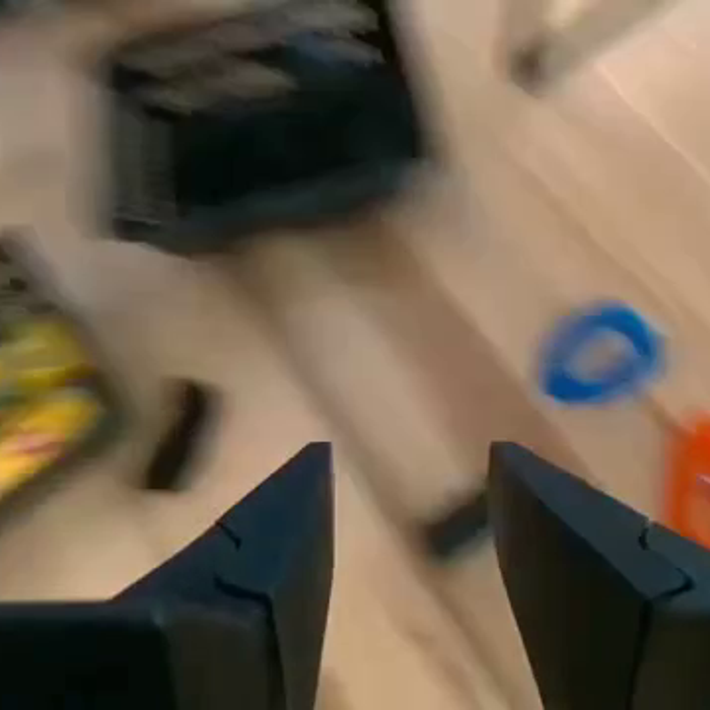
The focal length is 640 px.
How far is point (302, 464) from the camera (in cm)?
9.4
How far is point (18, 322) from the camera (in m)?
0.305
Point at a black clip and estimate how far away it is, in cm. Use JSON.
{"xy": [176, 428], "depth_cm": 30.4}
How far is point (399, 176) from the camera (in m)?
0.281
